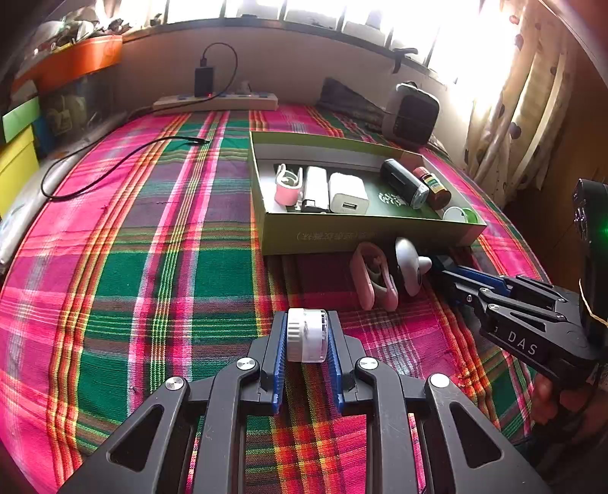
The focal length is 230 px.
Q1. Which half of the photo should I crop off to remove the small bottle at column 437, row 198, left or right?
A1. Right.

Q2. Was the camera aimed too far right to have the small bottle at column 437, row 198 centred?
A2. No.

